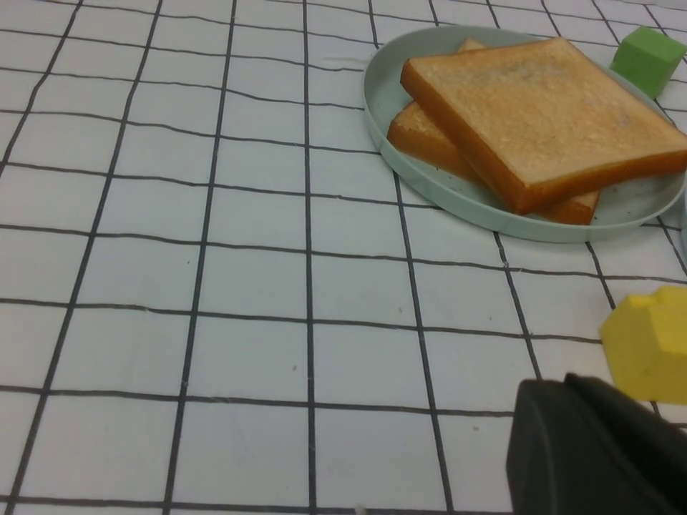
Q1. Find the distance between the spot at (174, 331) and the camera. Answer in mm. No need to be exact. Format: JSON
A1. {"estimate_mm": 253}

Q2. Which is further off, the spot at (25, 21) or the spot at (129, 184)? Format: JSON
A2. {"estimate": "spot at (25, 21)"}

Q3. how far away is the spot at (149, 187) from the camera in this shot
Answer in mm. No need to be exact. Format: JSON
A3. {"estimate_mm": 305}

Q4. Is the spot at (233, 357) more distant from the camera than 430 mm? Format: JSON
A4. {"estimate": false}

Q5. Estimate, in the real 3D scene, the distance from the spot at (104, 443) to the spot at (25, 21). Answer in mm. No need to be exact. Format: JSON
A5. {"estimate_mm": 285}

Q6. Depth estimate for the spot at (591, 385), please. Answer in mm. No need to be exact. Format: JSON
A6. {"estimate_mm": 111}

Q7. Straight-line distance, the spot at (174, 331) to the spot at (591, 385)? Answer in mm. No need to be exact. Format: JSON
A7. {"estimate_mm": 178}

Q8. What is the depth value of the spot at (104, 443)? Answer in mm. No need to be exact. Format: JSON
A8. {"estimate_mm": 217}

